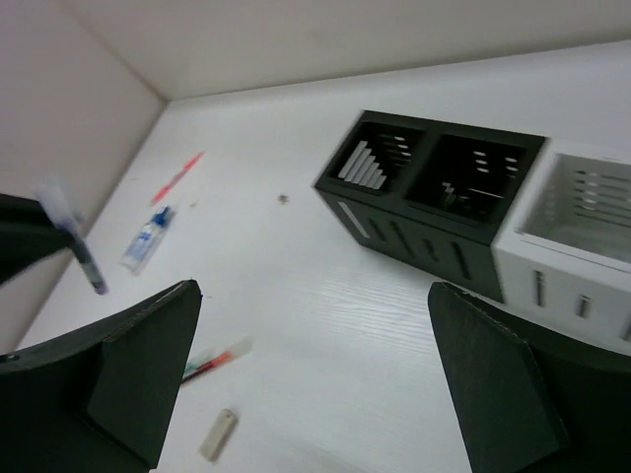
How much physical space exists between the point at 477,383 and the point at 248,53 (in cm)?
73.8

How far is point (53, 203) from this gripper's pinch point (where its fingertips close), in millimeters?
168

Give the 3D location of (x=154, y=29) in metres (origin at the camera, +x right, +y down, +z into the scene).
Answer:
(-0.307, -0.400, 0.747)

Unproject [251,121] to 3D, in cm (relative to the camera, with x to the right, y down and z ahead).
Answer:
(-11.6, -21.9, 75.0)

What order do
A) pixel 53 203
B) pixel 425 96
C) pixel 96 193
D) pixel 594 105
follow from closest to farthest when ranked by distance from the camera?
pixel 53 203
pixel 594 105
pixel 425 96
pixel 96 193

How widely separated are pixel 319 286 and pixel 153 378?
389mm

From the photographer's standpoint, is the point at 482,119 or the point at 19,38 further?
the point at 19,38

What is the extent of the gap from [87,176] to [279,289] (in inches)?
22.72

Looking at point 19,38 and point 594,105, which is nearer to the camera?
point 594,105

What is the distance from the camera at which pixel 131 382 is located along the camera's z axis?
96 mm

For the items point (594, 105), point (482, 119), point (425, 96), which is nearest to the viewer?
point (594, 105)

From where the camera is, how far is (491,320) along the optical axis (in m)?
0.10

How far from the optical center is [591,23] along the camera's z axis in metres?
0.47

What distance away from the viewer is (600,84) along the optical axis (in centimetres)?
45.0

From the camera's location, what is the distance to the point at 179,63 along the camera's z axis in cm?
81.6

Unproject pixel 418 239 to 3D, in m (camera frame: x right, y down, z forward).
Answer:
(0.099, 0.005, 0.361)

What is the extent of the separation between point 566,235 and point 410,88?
0.33 metres

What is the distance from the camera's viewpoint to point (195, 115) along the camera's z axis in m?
0.86

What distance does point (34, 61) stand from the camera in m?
0.73

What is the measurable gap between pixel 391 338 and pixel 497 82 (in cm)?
37.3

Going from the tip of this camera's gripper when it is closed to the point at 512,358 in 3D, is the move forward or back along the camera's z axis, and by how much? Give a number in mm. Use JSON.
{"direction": "back", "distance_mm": 65}

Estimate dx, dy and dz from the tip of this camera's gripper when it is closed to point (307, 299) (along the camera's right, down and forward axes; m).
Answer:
(-0.006, 0.060, 0.343)

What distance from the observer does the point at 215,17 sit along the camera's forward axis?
66.7 centimetres

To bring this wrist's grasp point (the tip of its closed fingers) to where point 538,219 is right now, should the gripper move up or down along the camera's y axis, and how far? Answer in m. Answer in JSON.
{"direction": "up", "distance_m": 0.033}

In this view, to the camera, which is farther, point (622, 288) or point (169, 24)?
point (169, 24)

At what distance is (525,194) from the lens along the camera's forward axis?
0.29 meters
